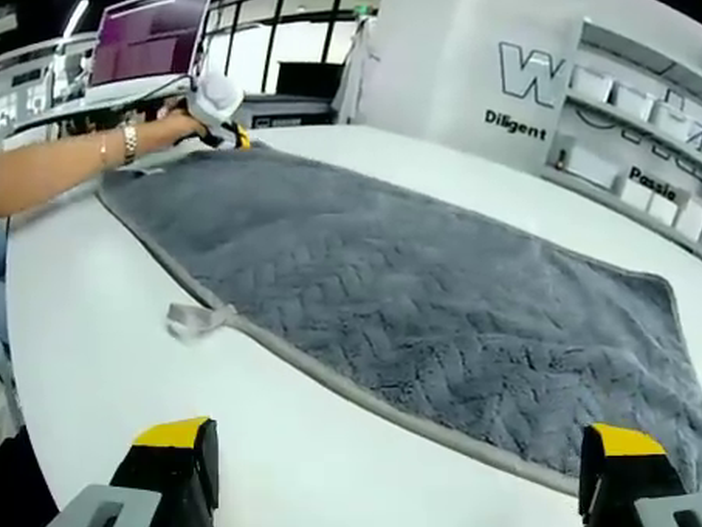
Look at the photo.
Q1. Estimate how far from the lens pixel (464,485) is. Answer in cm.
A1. 11.0 cm

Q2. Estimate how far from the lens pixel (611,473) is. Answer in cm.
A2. 5.2 cm

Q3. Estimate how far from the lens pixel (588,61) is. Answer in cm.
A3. 169.6 cm

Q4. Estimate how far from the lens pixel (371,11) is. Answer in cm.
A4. 296.7 cm

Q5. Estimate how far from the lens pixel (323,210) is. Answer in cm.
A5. 33.6 cm

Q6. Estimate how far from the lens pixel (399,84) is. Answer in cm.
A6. 247.4 cm

